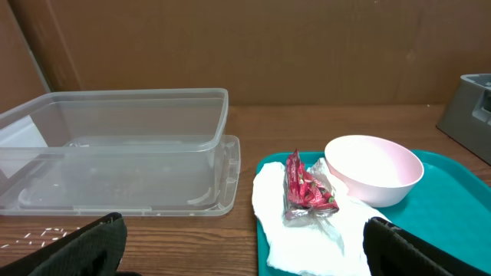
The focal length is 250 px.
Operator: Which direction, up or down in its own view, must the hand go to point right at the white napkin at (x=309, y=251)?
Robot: In the picture, down.
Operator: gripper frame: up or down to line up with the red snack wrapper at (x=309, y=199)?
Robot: You'd move down.
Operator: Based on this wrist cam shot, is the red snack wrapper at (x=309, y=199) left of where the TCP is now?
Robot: nope
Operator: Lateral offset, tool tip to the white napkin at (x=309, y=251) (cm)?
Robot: Just about 6.5 cm to the right.
